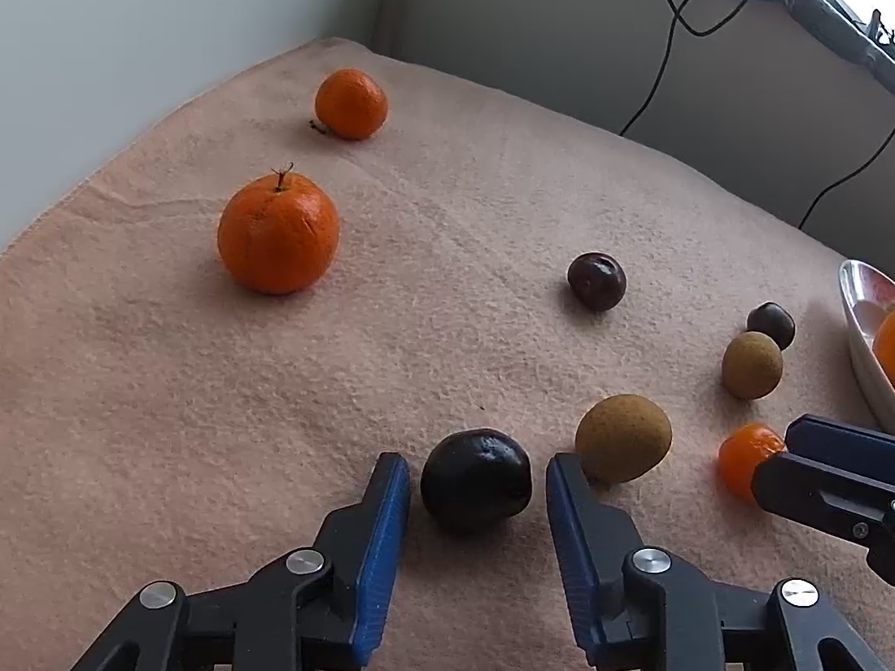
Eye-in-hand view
<question>width of the dark round fruit at (477, 481)? In cm, please. Number only.</question>
<answer>2.7</answer>
<question>i need the depth for the dark round fruit at (477, 481)
In cm, please. Number only.</question>
<answer>10.8</answer>
<question>So how far away from us is the pink blanket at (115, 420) in this picture? In cm, please. Number only.</question>
<answer>10.6</answer>
